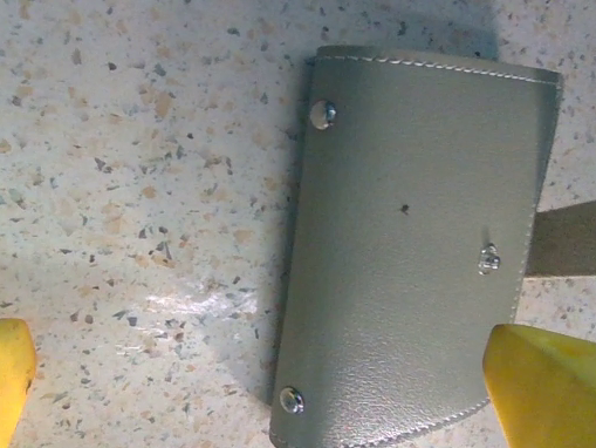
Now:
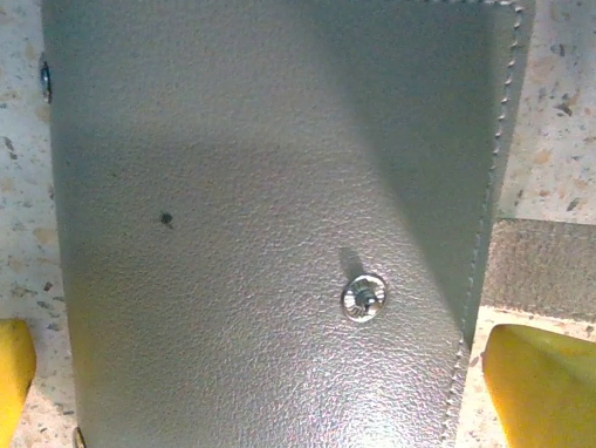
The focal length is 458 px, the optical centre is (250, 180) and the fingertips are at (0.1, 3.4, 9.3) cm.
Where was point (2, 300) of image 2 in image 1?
[200, 295]
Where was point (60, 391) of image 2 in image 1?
[229, 373]
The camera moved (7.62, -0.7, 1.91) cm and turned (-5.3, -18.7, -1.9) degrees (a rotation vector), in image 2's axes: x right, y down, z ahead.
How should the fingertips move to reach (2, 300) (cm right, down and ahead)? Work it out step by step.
In image 1: (200, 295)
Lens distortion: small
Corrected for the turn = (200, 295) rotated by (5.3, 18.7, 1.9) degrees = (348, 253)
Shift in x = 348 - 2 = 346 px
Pixels from centre = 348 - 250 = 98 px
Depth = (focal length * move right - pixels from centre * move ahead) / shift = (458 * 7.62 - 98 * 1.91) / 346 = (3489.96 - 187.18) / 346 = 3302.78 / 346 = 9.5 cm
Right of the camera = (x - centre x) * depth / focal length = (2 - 250) * 9.5 / 458 = -5.1 cm
Down from the camera = (y - centre y) * depth / focal length = (300 - 180) * 9.5 / 458 = 2.5 cm
From the fingertips = (right, down, depth) - fingertips = (-5.1, 2.5, 9.5) - (0.1, 3.4, 9.3) = (-5.2, -0.9, 0.2) cm
Would the fingertips close on that exact spot? no
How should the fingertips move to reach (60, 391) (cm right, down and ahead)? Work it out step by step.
In image 1: (229, 373)
Lens distortion: small
Corrected for the turn = (229, 373) rotated by (5.3, 18.7, 1.9) degrees = (374, 332)
Shift in x = 374 - 60 = 314 px
Pixels from centre = 374 - 250 = 124 px
Depth = (focal length * move right - pixels from centre * move ahead) / shift = (458 * 7.62 - 124 * 1.91) / 314 = (3489.96 - 236.84) / 314 = 3253.12 / 314 = 10.4 cm
Right of the camera = (x - centre x) * depth / focal length = (60 - 250) * 10.4 / 458 = -4.3 cm
Down from the camera = (y - centre y) * depth / focal length = (391 - 180) * 10.4 / 458 = 4.8 cm
From the fingertips = (right, down, depth) - fingertips = (-4.3, 4.8, 10.4) - (0.1, 3.4, 9.3) = (-4.4, 1.4, 1.1) cm
Would the fingertips close on that exact spot? maybe
